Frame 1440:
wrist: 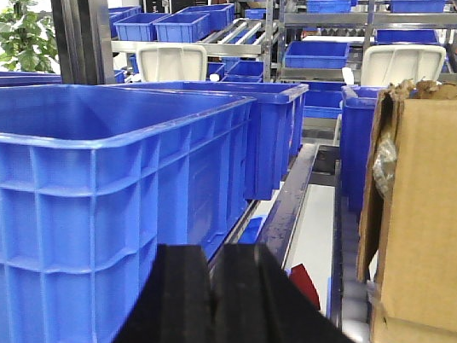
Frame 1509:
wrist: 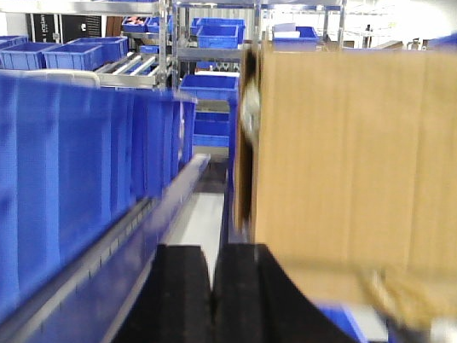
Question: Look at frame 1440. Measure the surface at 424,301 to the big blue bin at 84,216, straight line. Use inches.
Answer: ~9.0 inches

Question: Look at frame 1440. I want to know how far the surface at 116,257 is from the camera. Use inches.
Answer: That's 10.2 inches.

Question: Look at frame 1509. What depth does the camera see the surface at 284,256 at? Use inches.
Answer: Its depth is about 11.9 inches.

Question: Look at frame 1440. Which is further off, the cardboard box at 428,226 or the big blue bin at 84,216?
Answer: The cardboard box, I'd say.

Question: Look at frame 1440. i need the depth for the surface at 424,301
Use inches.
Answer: Roughly 11.6 inches.

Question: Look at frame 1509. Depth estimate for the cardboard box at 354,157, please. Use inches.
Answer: Close to 11.4 inches.

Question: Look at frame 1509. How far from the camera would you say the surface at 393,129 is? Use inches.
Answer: It's roughly 11.3 inches from the lens.

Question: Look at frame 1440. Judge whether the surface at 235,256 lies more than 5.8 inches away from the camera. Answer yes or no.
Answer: no

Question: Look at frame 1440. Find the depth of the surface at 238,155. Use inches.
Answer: It's roughly 20.9 inches from the lens.

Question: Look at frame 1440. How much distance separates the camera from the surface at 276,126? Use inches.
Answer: Close to 23.9 inches.

